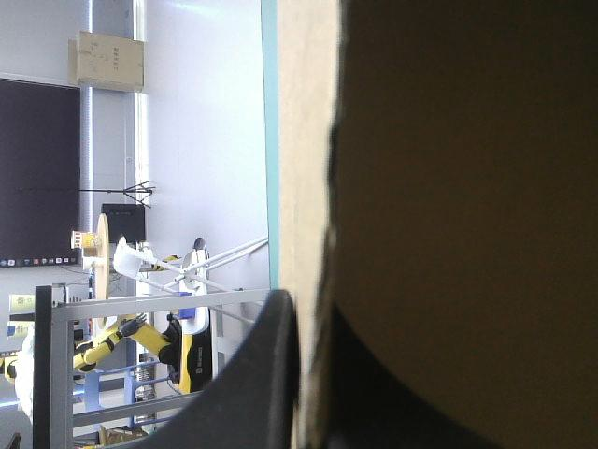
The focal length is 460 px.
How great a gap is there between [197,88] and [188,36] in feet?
1.386

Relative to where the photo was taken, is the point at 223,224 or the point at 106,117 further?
the point at 106,117

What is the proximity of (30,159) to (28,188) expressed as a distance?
0.213m

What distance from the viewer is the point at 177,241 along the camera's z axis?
3211 mm

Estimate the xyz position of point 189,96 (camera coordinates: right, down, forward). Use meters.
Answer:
(-0.706, -0.697, 3.087)

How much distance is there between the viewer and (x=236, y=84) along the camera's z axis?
245.2cm

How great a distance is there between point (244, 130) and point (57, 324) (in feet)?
4.410

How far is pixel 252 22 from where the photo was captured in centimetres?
230.9

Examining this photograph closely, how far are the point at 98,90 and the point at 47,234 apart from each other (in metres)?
1.162

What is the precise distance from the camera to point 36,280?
3341 millimetres

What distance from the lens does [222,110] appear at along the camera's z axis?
2600mm

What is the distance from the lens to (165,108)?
11.501ft

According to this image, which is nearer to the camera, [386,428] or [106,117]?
[386,428]

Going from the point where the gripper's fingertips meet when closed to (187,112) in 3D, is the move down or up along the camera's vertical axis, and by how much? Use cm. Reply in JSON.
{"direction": "up", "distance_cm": 62.5}

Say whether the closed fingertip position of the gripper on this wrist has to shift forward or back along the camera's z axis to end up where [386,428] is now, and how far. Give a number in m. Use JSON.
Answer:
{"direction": "back", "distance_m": 0.059}

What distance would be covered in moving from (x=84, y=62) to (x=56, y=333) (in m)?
2.814

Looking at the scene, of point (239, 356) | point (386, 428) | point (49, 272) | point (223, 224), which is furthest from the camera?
point (49, 272)

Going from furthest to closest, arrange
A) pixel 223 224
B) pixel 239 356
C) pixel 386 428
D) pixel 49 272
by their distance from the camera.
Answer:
pixel 49 272 → pixel 223 224 → pixel 239 356 → pixel 386 428

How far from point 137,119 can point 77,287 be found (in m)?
1.377

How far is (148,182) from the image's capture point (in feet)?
12.282

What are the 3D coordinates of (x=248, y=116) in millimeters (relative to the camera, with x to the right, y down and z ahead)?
(-239, -429, 2335)

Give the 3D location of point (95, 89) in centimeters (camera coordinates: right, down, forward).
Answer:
(-154.8, -87.0, 361.6)

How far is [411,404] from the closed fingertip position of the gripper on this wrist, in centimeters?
5.4

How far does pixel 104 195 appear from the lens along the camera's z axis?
3.575m

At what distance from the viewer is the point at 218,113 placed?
2665 millimetres

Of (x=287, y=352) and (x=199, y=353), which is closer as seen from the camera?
(x=287, y=352)

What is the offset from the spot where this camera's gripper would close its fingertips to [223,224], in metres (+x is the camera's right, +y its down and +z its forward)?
(-0.399, 0.100, 2.445)
